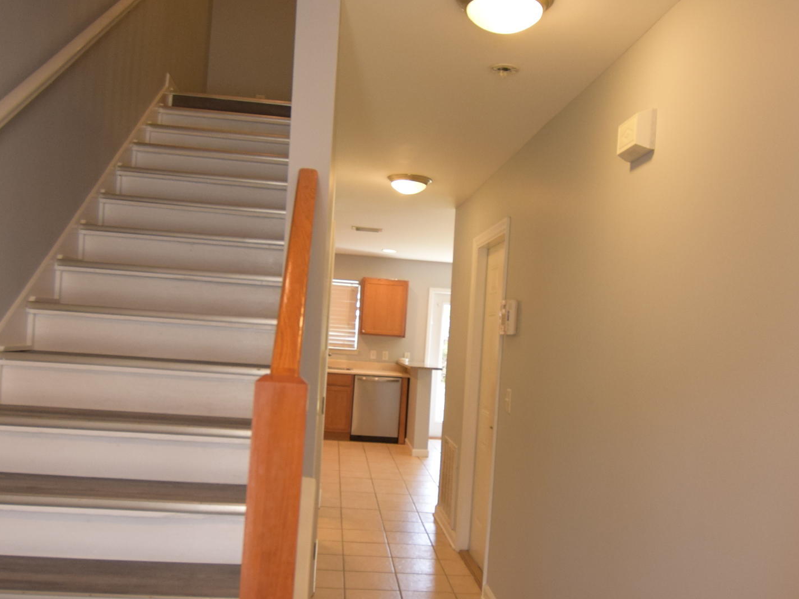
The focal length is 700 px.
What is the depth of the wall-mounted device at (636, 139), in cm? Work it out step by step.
Edge pixels: (636, 113), (636, 160)
Physical span: about 14.8 cm
Apparent span = 160 - 113 = 47 px
Depth = focal length * physical span / apparent span = 700 * 14.8 / 47 = 220.4 cm
